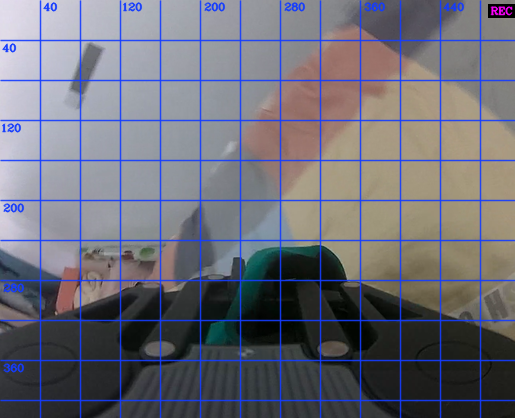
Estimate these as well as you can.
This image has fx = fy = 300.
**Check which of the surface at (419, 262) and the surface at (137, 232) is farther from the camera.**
the surface at (137, 232)

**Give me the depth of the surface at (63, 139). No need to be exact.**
140 centimeters

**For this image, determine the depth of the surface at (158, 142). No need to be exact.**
153 centimeters

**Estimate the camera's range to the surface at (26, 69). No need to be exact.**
111 centimeters

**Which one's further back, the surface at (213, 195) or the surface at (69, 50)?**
the surface at (69, 50)

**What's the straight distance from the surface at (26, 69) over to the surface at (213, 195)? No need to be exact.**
154 centimeters

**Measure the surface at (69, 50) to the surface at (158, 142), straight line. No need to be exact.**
73 centimeters

